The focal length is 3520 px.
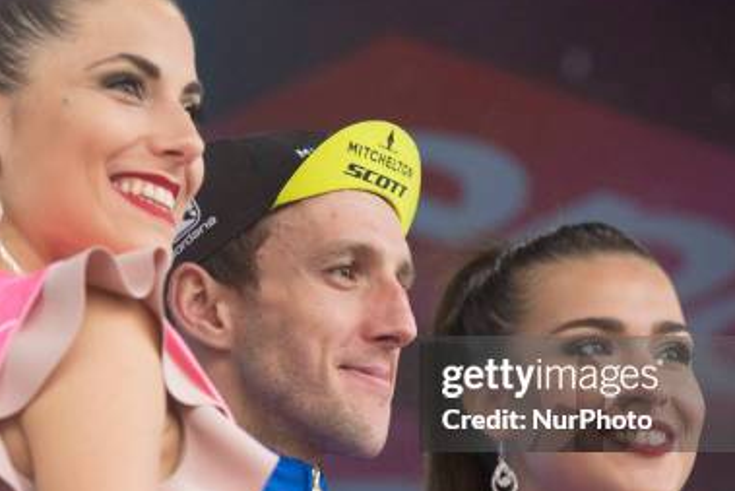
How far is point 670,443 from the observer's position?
5.11 metres

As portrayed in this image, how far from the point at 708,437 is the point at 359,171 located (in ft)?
2.37

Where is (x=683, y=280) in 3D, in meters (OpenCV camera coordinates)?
(0.48, 0.05, 5.30)

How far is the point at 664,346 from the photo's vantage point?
5.16m

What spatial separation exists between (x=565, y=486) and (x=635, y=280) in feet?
1.11

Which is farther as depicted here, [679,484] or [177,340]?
[679,484]

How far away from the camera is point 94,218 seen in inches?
132

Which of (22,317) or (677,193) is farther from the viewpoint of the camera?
(677,193)

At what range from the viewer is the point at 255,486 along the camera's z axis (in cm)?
300

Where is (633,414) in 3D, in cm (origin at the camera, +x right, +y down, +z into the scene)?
(38, 24, 506)

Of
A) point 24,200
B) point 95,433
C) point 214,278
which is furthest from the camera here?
point 214,278

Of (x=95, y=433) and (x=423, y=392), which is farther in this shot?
(x=423, y=392)

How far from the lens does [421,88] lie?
5.23 m

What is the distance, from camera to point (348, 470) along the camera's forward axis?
5.03 meters

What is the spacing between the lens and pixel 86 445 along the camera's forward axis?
2.66 meters

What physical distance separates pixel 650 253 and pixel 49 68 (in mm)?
2047

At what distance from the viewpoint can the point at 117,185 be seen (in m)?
3.39

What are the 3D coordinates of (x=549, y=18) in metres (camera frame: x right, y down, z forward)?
(0.28, -0.35, 5.43)

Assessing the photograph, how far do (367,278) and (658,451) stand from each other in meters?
0.55

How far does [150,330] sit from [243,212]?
199 centimetres

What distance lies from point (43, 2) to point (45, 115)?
0.53 ft

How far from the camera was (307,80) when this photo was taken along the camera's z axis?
16.5ft

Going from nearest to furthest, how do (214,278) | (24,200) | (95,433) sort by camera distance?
(95,433), (24,200), (214,278)
